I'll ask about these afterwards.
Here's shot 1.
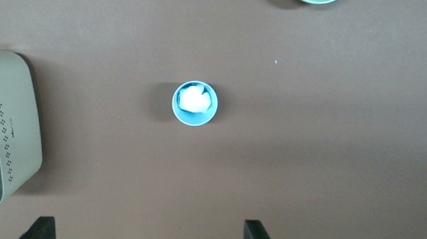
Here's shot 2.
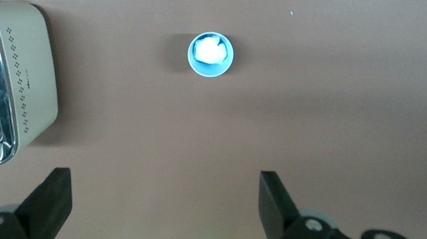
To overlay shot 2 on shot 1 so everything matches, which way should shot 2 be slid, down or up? Down.
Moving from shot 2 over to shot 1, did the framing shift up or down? Up.
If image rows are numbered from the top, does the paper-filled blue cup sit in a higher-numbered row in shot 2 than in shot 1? No.
